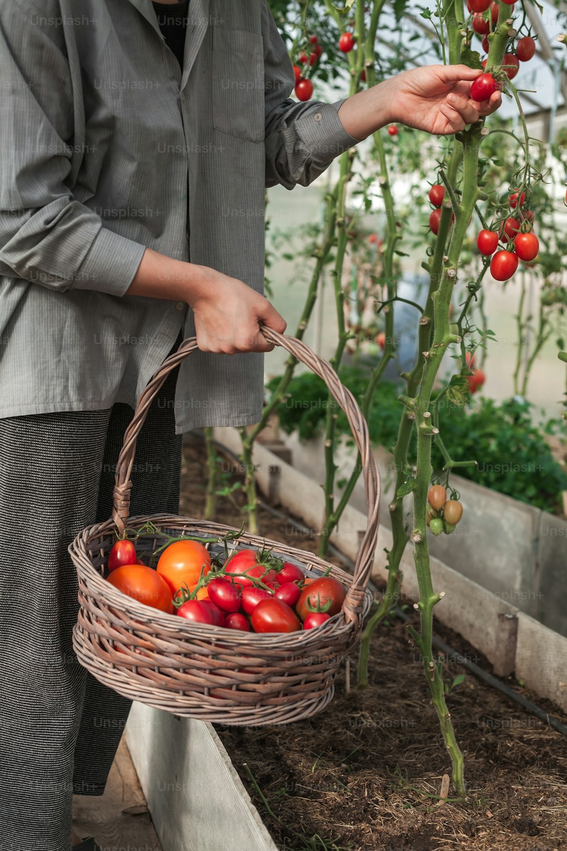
Would a 0.15 m slot accommodate the wicker basket seen at x=205, y=648 widthwise? -> no
Would a 0.6 m slot accommodate the basket handle widthwise? -> yes
So how far away from us is the shirt pocket in this picture? A rough figure will do. Use a full sentence. -> The distance between the lens and the shirt pocket is 1.5 m.
Work out how far the basket handle seen at x=339, y=396 is from the woven basket rim seen at x=185, y=624. A rough figure will do. Use a full sentence. -> Between the basket handle seen at x=339, y=396 and the woven basket rim seen at x=185, y=624, the distance is 0.3 m.
Estimate the actual length of the woven basket rim. A rough figure will do. Use a full sentence. -> Based on the photo, the length of the woven basket rim is estimated at 0.3 m.
Looking at this photo, what's the depth of the tomato in basket seen at x=143, y=585? A rough figure will do. Use a full sentence. -> From the lens, the tomato in basket seen at x=143, y=585 is about 1.4 m away.
